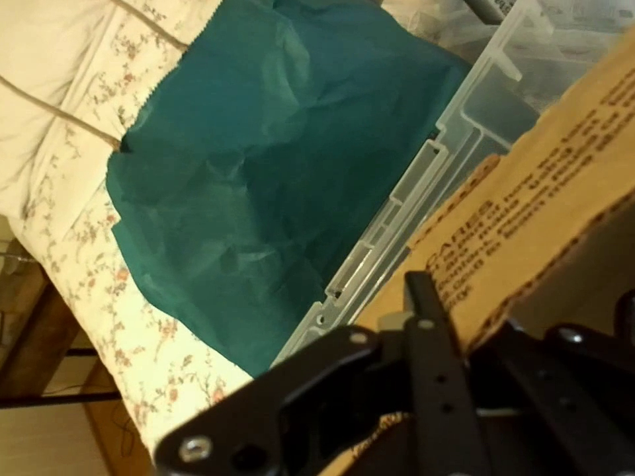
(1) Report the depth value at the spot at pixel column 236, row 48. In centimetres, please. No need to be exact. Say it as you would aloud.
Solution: Twenty-eight centimetres.
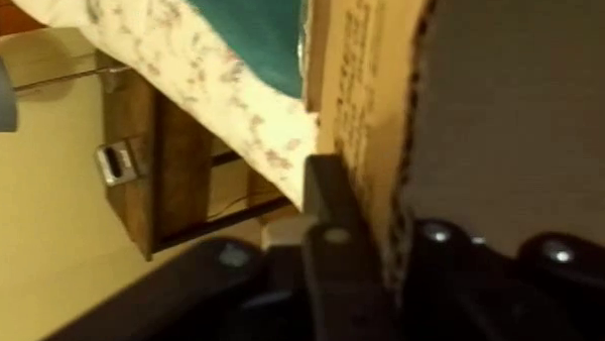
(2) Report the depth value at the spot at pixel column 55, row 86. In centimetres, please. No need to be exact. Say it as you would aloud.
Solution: One hundred ninety-nine centimetres.
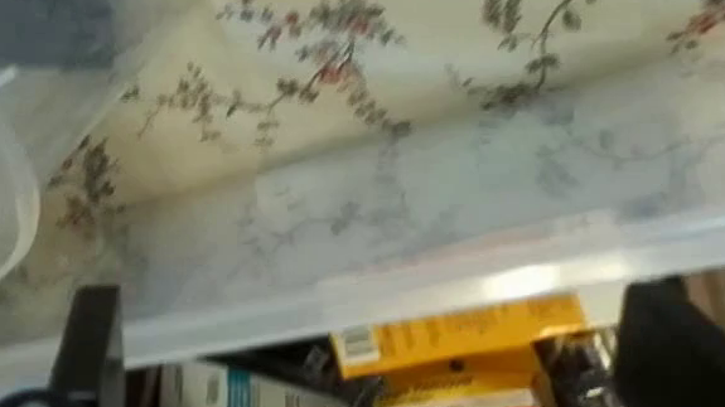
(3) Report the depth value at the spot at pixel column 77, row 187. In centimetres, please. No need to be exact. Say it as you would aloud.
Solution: Fifty-three centimetres.
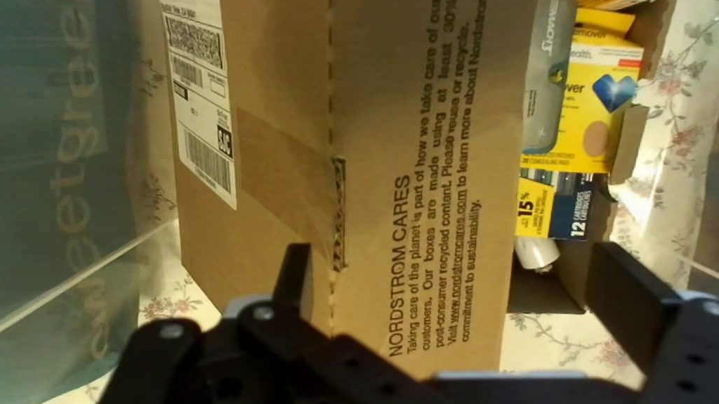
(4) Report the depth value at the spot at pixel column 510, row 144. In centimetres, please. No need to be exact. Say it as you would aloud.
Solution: Twenty-four centimetres.
